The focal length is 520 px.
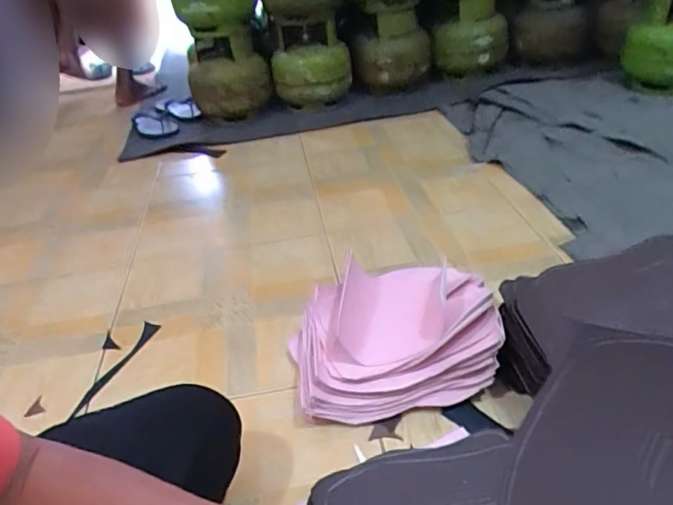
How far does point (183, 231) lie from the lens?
1210 millimetres

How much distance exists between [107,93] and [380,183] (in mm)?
1504

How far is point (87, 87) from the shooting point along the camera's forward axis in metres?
2.225

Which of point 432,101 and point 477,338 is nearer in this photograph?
point 477,338

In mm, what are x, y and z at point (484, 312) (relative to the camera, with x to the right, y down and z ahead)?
(193, 78, 674)

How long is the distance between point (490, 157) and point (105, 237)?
918 millimetres

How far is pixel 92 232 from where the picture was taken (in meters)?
1.180

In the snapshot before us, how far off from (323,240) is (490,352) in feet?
1.459

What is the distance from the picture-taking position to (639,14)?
132.9 centimetres

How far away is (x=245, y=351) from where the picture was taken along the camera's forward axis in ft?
2.662

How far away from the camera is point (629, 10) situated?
4.402ft

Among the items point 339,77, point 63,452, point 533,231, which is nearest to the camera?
point 63,452

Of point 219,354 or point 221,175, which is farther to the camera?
point 221,175

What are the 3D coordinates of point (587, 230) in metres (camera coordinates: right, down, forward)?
(0.487, -0.043, 1.003)

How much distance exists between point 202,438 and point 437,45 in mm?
1352

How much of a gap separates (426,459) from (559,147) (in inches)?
34.37

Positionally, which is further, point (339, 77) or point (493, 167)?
point (339, 77)

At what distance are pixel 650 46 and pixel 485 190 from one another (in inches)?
25.29

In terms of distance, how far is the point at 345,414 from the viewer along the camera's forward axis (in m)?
0.666

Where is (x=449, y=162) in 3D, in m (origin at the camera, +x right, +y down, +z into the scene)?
(0.299, -0.238, 1.370)

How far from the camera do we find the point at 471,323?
2.210 feet

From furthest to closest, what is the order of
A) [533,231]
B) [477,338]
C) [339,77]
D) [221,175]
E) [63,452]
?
[339,77] > [221,175] > [533,231] > [477,338] > [63,452]

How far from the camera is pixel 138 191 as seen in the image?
1.366 metres
